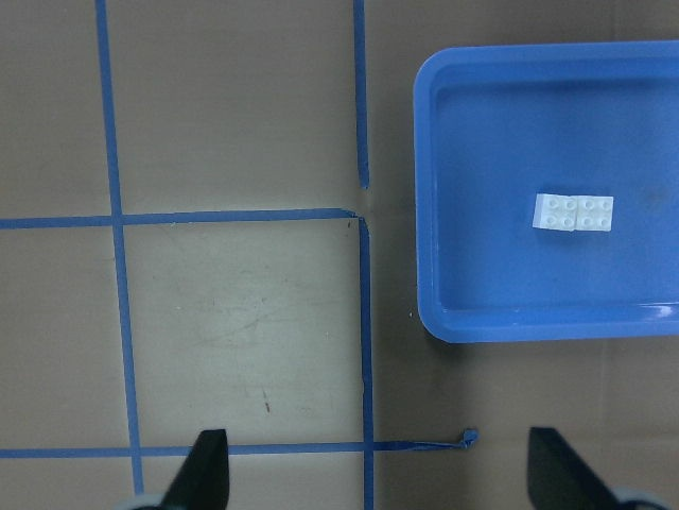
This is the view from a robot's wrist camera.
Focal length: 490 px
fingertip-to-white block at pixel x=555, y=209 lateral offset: 18.7 cm to the right.
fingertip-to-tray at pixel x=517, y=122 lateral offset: 15.4 cm to the right.
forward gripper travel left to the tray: 32.4 cm.
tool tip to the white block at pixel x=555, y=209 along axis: 30.9 cm.
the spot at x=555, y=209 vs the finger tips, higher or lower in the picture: Higher.
